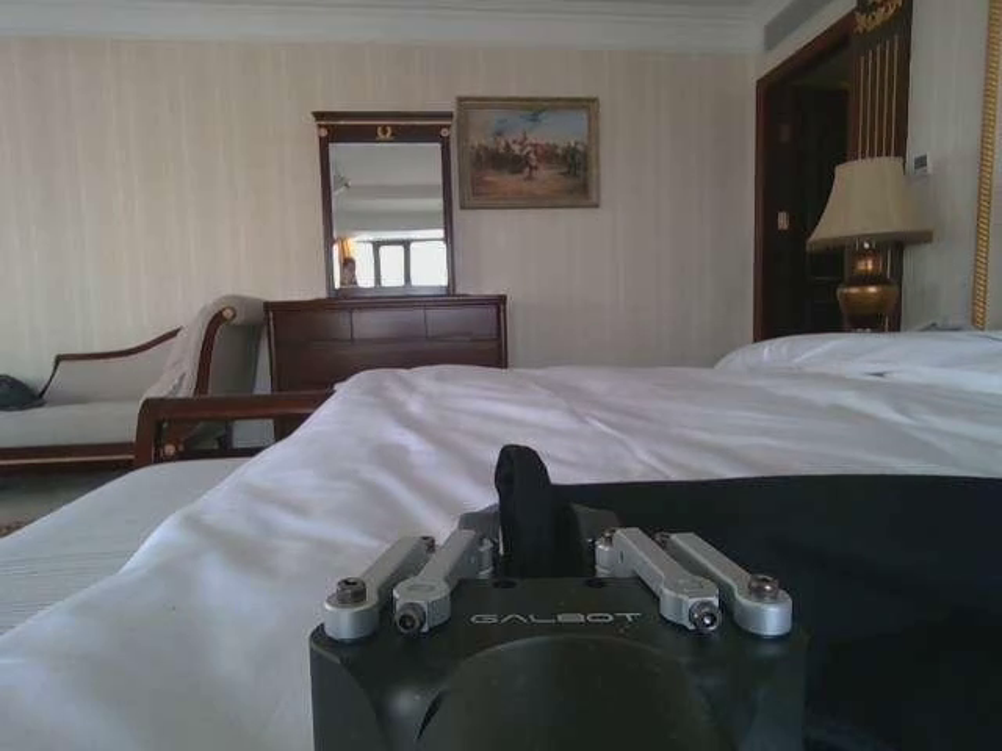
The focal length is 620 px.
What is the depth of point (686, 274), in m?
3.684
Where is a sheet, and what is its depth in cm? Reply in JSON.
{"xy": [179, 653], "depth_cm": 22.3}
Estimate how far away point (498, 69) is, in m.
3.440
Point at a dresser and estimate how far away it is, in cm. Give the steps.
Pixel: (324, 340)
Endpoints: (269, 347), (505, 332)
Apparent size = √((505 - 269)² + (347 - 332)²) = 236 px
True size ≈ 114.8 cm
Distance = focal length · true size / apparent size = 620 · 114.8 / 236 = 301.6 cm
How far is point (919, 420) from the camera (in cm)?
72.1
